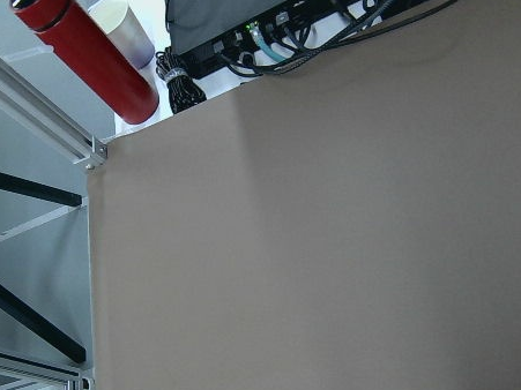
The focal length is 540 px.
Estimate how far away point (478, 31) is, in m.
0.515
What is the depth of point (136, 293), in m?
0.598
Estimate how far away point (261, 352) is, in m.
0.508
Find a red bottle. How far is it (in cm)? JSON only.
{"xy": [44, 5], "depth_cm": 57.9}
